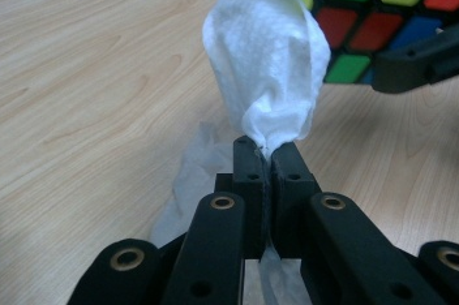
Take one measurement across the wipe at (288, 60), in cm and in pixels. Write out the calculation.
True size ~ 4.4 cm
Endpoints: (219, 85), (327, 47)
Size in the image = sqrt((327 - 219)**2 + (85 - 47)**2) = 114 px
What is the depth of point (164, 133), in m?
0.217
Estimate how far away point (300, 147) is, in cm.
22.4
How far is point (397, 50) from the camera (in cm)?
10.9
